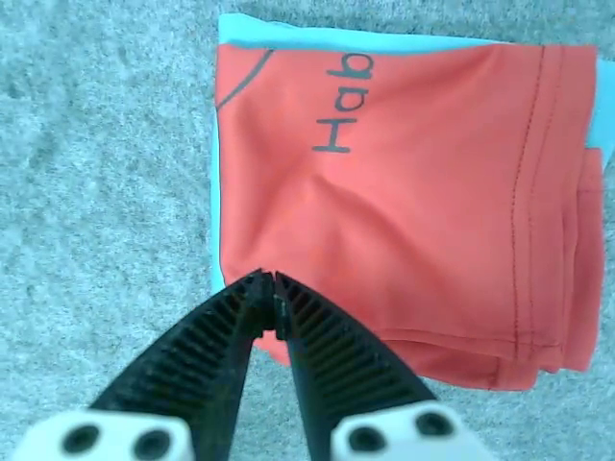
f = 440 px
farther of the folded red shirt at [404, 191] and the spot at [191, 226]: The spot at [191, 226].
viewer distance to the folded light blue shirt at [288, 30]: 17.6 cm.
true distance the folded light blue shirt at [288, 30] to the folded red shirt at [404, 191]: 8.1 cm.
